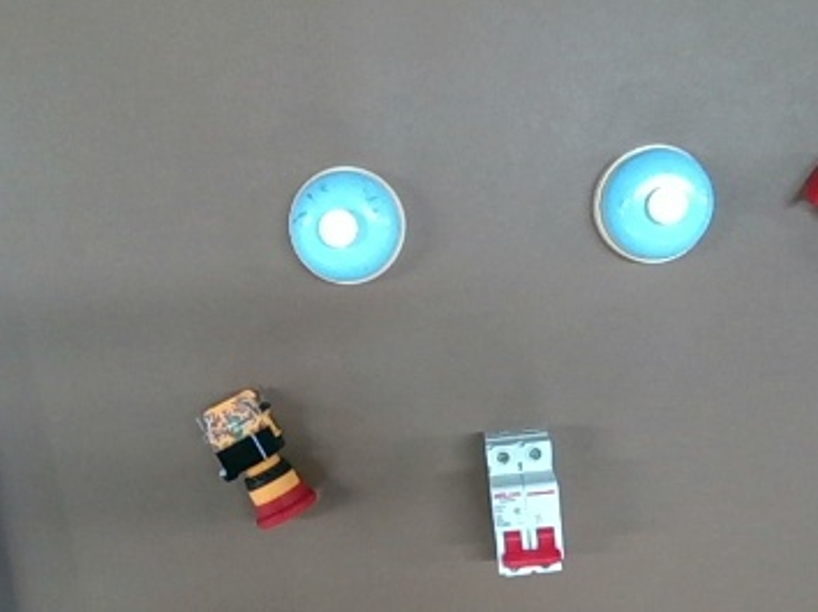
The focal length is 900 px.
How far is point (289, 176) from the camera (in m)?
0.499
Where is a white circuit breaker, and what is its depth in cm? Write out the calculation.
Pixel: (521, 456)
Opposite edges: (518, 432), (532, 572)
Size in pixels = √((532 − 518)² + (572 − 432)²) = 141 px
Actual size ≈ 7.6 cm
Depth = focal length × actual size ÷ size in pixels = 900 × 7.6 ÷ 141 = 48.5 cm
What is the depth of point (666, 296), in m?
0.511
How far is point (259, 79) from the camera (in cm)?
48.8
